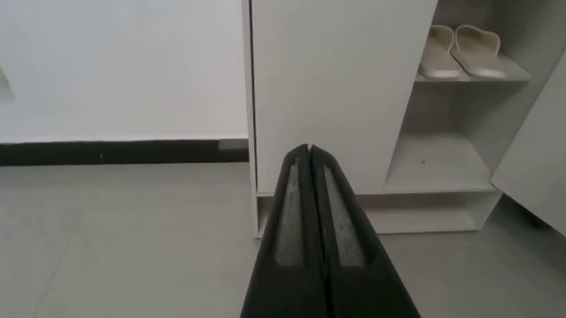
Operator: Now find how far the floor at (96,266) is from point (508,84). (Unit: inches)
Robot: 33.4
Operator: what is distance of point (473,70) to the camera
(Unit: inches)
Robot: 22.3
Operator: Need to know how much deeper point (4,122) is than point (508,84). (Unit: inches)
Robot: 5.7
